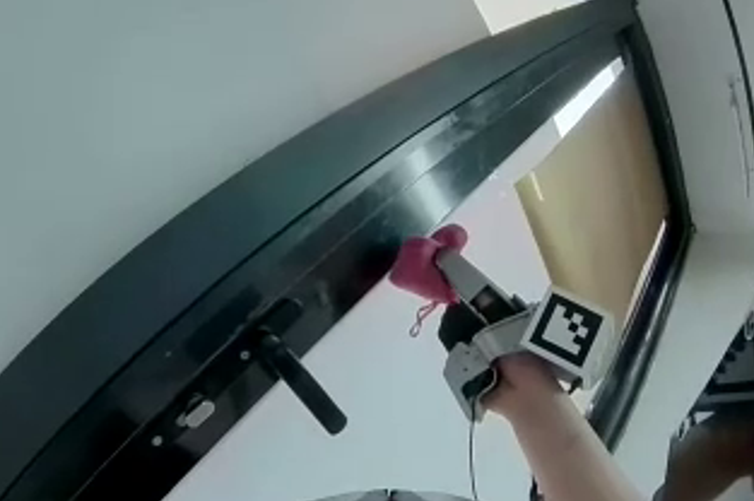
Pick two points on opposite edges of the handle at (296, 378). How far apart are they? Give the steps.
Actual size ≈ 11.4 cm
Edge pixels: (259, 342), (346, 426)
Size in the image = sqrt((346 - 259)^2 + (426 - 342)^2) = 121 px
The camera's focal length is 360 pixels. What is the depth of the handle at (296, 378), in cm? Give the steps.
Depth = focal length * actual size / size in the image = 360 * 11.4 / 121 = 33.9 cm
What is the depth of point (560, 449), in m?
0.309
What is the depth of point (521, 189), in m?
0.585
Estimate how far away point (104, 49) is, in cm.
25.8
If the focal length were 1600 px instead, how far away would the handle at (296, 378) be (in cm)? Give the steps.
Depth = focal length * actual size / size in the image = 1600 * 11.4 / 121 = 150.7 cm
